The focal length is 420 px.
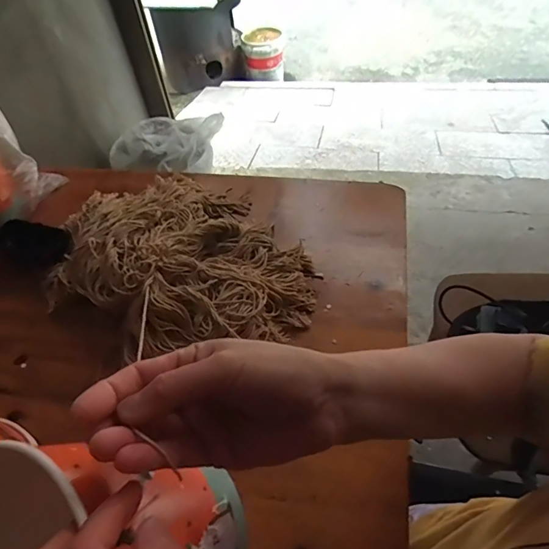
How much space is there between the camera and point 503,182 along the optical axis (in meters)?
1.591

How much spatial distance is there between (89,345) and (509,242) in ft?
4.623

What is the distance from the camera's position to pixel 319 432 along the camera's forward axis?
22.9 cm

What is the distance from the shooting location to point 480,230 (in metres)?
1.453

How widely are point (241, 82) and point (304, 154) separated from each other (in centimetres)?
93.2

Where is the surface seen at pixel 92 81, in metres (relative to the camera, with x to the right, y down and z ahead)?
(-0.525, -0.556, 1.207)

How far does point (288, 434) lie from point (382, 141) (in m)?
1.995

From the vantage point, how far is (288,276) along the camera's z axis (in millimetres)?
485

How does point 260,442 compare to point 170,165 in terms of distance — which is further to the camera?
point 170,165

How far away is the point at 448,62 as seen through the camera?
2455 millimetres

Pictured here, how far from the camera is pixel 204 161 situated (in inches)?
47.84

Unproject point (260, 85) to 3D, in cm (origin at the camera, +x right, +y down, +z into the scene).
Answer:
(-8.5, -111.4, 247.1)

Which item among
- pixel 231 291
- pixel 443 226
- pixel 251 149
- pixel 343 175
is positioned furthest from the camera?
pixel 251 149

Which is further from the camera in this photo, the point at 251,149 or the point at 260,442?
the point at 251,149

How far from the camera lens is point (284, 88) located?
2.467 metres

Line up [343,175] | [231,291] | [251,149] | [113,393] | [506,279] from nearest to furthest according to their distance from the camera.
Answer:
[113,393] → [231,291] → [506,279] → [343,175] → [251,149]

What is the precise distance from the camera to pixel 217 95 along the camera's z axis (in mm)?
2275

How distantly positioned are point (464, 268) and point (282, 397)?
137.8cm

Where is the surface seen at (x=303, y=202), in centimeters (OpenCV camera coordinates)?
(4.0, -10.0, 58.2)

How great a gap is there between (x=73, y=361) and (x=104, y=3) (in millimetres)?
1171

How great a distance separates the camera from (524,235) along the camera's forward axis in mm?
1435

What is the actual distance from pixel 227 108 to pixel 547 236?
1.610 metres

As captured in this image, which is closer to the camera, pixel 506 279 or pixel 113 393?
pixel 113 393
